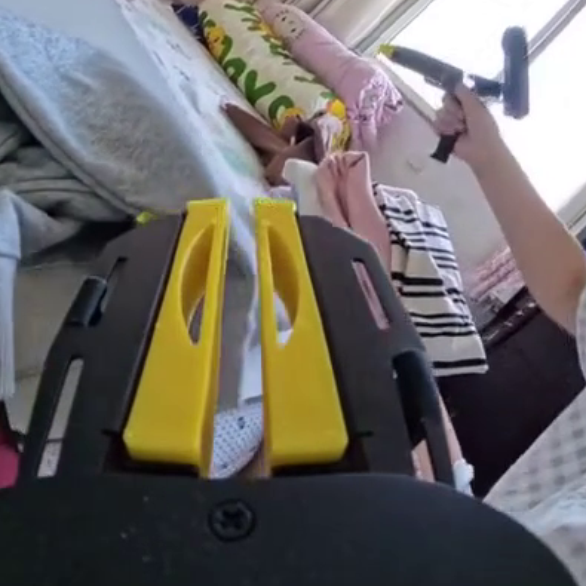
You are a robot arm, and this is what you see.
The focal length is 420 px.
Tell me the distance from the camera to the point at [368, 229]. 726 millimeters
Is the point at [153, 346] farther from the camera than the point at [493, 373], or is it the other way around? the point at [493, 373]
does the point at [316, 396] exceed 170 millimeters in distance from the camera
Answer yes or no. no
